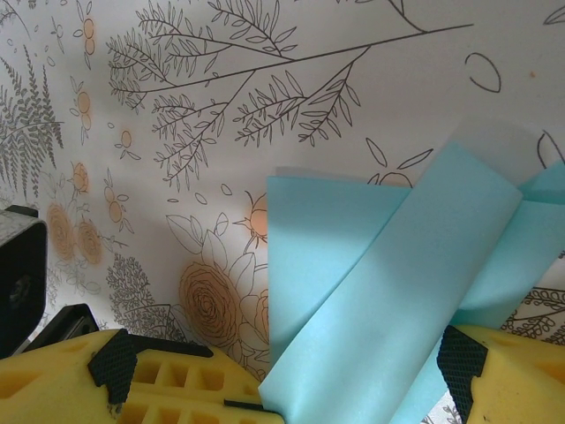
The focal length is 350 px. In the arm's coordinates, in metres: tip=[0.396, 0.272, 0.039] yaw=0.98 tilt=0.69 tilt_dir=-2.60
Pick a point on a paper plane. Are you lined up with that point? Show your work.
Paper plane: pixel (353, 265)
Spot straight below the gripper: (325, 315)
Error right in the image ≈ 0.007 m
Error up in the image ≈ 0.017 m
Image right, in the arm's axes = (cos(yaw), sin(yaw)) = (cos(0.98), sin(0.98)) = (0.557, 0.830)
Image up, in the arm's axes = (-sin(yaw), cos(yaw)) = (-0.830, 0.557)
Move = error right × image right + error up × image up = 0.007 × (0.557, 0.830) + 0.017 × (-0.830, 0.557) = (-0.010, 0.015) m
New position = tip + move = (0.396, 0.272) + (-0.010, 0.015) = (0.386, 0.287) m
Length of the move = √((-0.010)² + 0.015²) = 0.018 m
Lined up (within 0.02 m)? 0.018 < 0.02, so yes
